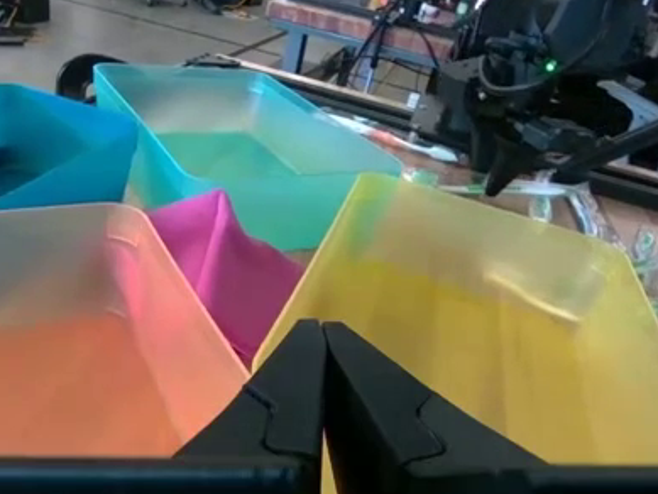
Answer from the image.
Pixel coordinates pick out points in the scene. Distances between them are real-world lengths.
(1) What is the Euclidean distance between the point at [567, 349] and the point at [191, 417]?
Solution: 30.6 centimeters
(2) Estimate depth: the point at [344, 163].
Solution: 58.0 centimeters
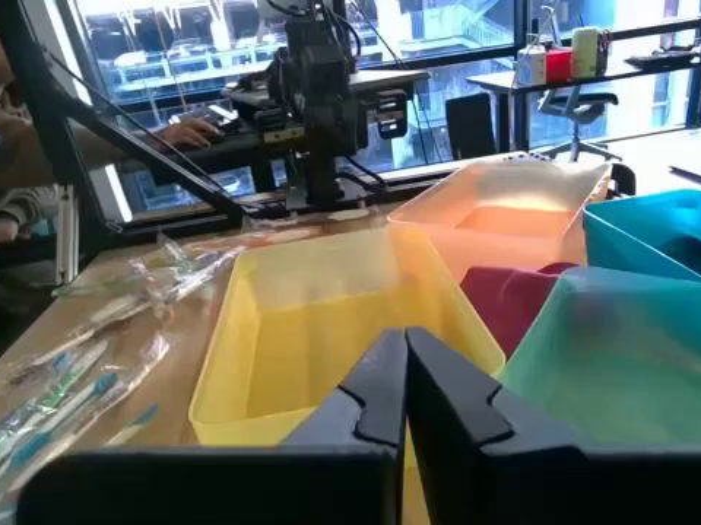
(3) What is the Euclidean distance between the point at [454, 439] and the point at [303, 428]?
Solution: 2.2 centimeters
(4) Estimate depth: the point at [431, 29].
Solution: 342.8 centimeters
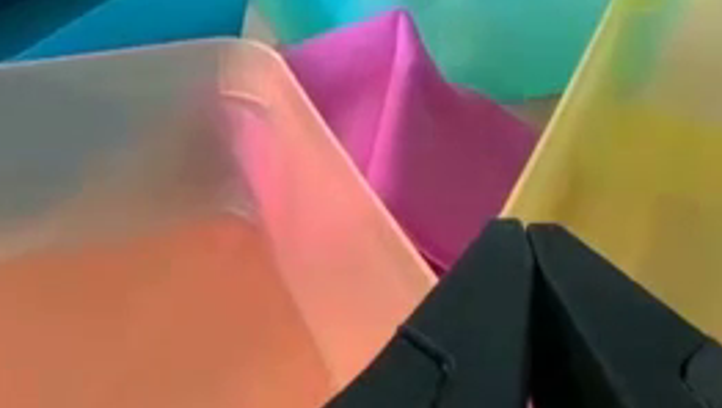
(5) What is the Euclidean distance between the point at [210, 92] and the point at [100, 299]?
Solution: 8.4 centimeters
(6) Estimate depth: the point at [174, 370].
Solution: 30.4 centimeters
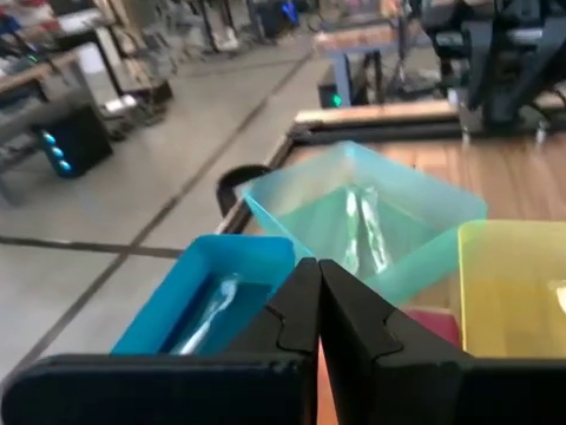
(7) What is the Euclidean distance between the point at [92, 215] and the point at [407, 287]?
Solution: 266.0 centimeters
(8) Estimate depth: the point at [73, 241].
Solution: 238.9 centimeters
